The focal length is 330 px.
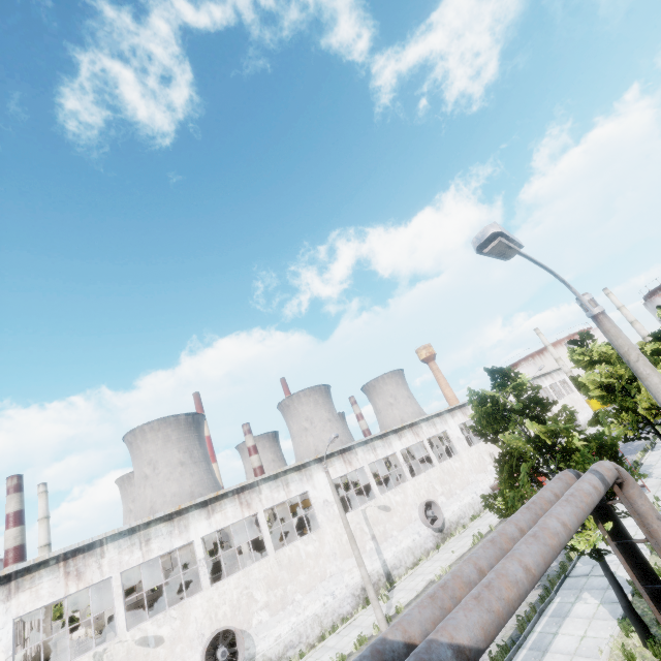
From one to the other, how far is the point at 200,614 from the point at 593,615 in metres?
18.4

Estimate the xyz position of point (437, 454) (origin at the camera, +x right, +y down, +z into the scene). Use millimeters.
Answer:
(17425, 20287, 53875)

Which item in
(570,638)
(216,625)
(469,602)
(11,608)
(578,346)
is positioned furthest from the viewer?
(578,346)

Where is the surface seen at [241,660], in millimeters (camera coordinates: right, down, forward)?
(-4663, 17223, 17250)

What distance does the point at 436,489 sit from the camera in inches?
1201

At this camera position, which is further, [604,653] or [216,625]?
[216,625]

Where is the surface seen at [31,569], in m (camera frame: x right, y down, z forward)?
(-14.35, 11.47, 15.86)

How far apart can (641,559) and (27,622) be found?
35.0 metres

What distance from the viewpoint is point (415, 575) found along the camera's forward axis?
23.6 metres

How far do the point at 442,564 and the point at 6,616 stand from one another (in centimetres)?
2439

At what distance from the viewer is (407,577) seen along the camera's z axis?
78.4 ft

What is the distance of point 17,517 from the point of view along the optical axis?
252 ft

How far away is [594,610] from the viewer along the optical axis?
12.5 m

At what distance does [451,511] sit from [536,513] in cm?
2536

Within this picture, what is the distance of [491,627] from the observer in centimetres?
495

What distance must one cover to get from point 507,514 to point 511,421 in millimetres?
3506

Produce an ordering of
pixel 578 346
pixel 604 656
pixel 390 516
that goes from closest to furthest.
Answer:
pixel 604 656, pixel 578 346, pixel 390 516

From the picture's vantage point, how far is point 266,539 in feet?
70.4

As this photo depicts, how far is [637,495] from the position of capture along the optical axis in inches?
370

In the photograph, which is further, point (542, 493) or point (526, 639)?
point (526, 639)

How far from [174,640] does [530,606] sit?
17228 mm

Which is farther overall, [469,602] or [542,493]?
[542,493]

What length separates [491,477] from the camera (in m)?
34.9
